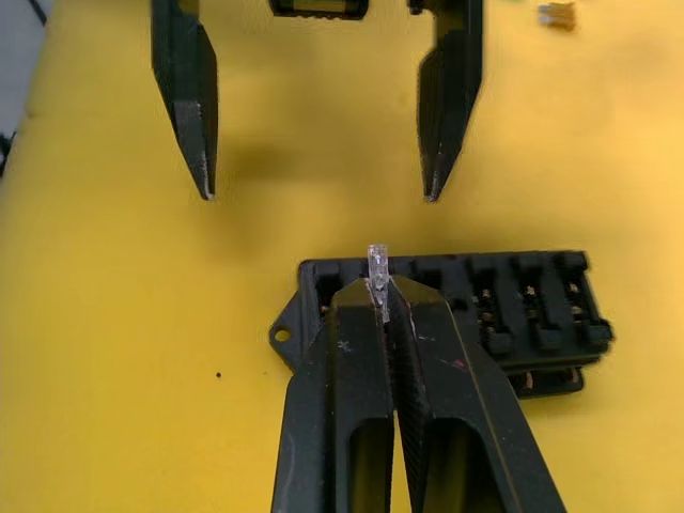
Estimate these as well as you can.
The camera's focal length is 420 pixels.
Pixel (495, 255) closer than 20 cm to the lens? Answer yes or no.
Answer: yes
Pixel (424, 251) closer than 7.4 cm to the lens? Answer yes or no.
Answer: no
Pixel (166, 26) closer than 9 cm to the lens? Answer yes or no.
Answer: no
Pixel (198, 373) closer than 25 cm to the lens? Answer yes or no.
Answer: yes
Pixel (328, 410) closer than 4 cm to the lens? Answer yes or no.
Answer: no
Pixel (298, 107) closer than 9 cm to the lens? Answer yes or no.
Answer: no
